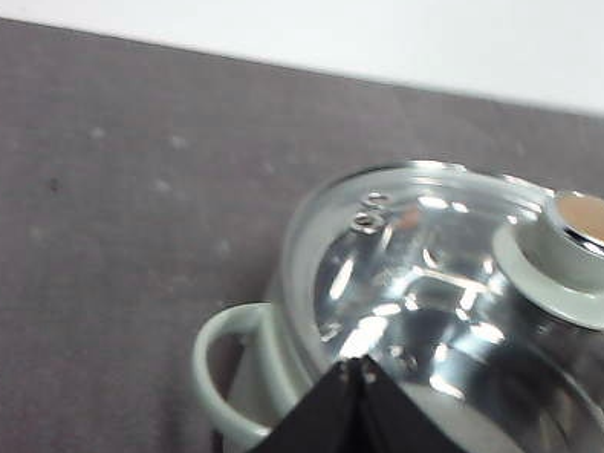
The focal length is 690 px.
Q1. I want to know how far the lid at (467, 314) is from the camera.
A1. 37.9 cm

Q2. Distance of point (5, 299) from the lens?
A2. 42.7 cm

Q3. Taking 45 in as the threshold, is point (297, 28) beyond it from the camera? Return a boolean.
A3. false

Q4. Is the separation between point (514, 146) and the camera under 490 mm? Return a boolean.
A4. false

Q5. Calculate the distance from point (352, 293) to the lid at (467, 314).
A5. 7.1 cm

